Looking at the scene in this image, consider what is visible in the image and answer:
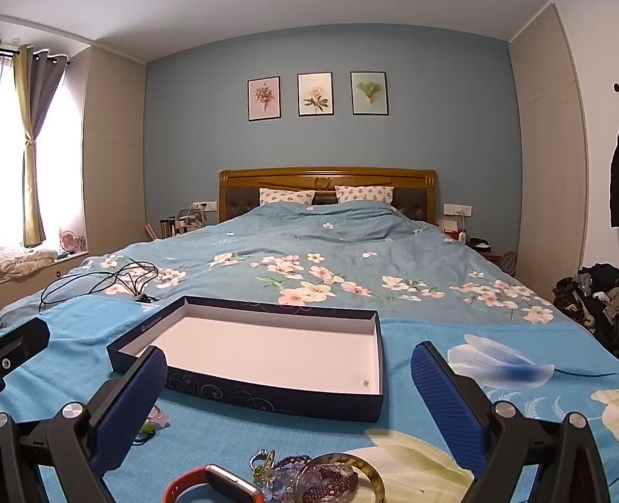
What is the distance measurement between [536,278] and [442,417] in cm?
253.1

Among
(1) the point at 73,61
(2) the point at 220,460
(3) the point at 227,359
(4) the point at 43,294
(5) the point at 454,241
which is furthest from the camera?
(1) the point at 73,61

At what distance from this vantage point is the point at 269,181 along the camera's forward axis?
2.425 meters

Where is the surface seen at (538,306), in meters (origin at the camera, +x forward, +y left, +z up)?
(0.660, -0.653, -0.144)

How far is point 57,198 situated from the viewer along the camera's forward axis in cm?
195.2

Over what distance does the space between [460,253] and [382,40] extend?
201.2cm

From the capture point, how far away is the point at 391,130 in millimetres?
2257

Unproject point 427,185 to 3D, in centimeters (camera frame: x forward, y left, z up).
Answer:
(222.2, -94.0, 52.2)

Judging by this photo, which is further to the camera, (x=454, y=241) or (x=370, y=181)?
(x=370, y=181)

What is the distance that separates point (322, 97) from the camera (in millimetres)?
2294

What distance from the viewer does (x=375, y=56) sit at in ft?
6.999

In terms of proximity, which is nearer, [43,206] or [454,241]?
[454,241]

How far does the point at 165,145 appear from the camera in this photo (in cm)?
263.1

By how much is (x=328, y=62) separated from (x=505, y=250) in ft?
7.290

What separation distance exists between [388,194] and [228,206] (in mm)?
1335

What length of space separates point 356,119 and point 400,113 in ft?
1.238

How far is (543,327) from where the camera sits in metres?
0.373

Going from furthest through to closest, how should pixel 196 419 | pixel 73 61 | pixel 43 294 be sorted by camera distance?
pixel 73 61 > pixel 43 294 > pixel 196 419

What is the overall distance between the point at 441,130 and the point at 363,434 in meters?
2.498

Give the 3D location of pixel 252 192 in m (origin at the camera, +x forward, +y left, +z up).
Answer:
(2.457, 0.468, 0.498)

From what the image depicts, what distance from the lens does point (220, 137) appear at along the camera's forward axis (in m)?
2.518

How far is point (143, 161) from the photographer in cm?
270.2

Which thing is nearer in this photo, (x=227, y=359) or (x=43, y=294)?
(x=227, y=359)
